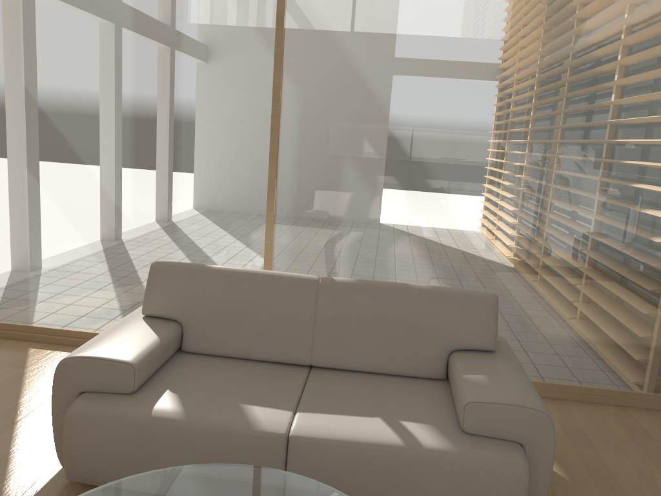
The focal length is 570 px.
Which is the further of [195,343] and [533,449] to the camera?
[195,343]

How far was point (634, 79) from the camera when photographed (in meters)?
3.28

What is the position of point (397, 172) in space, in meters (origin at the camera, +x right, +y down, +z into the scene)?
(0.41, -0.47, 3.51)

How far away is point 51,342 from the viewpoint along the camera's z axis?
397 cm

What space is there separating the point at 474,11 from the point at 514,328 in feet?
6.32

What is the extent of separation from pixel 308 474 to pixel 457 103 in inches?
89.4

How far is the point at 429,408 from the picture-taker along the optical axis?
96.8 inches

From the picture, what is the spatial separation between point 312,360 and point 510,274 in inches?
58.3

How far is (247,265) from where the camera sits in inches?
147

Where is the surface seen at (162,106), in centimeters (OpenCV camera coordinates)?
(-106, -89, 361)

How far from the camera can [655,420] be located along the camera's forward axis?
346cm

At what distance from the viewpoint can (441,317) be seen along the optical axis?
277 centimetres

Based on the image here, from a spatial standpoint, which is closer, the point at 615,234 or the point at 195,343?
the point at 195,343

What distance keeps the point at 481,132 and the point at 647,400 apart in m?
1.99

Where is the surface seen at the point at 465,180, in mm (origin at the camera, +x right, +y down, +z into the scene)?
(822, -410, 3479)

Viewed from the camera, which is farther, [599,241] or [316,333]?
[599,241]

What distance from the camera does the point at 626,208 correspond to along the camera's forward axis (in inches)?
134

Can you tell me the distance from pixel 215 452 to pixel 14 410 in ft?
4.84

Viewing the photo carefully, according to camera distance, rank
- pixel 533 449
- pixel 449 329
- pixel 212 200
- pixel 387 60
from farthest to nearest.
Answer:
pixel 212 200
pixel 387 60
pixel 449 329
pixel 533 449

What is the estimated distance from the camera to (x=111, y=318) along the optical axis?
3.92 meters

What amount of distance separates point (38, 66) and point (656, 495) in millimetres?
4221

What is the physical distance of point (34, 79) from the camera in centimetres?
367

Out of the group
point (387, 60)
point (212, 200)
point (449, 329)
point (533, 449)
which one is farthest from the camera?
point (212, 200)
